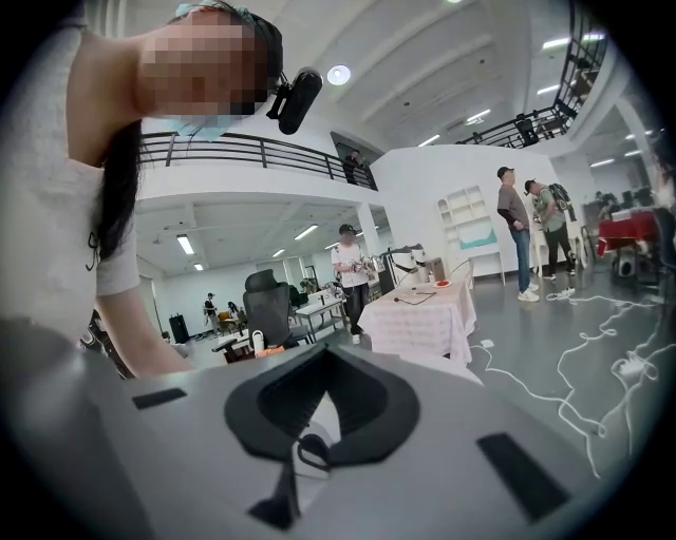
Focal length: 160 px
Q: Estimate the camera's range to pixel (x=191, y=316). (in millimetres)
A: About 4118 millimetres from the camera.
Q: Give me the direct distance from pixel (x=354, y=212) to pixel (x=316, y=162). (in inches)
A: I'd say 69.4 inches.
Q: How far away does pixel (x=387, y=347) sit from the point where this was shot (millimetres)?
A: The camera is 1029 millimetres from pixel (x=387, y=347).
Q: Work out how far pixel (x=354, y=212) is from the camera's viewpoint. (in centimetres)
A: Its depth is about 435.0 centimetres.
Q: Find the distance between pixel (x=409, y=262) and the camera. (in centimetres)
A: 255.6 centimetres.
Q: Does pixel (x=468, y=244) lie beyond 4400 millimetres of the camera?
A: No
